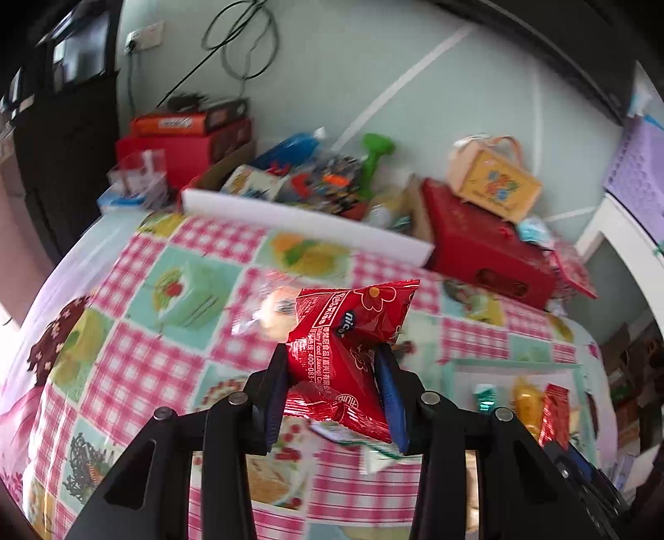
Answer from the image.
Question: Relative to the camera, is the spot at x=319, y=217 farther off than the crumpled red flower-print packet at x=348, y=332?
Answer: yep

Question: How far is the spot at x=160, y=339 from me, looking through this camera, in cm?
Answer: about 22.3 centimeters

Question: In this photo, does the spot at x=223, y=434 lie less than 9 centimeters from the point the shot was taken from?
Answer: yep

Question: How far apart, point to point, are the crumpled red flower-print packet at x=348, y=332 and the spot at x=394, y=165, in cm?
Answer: about 58.7 centimeters

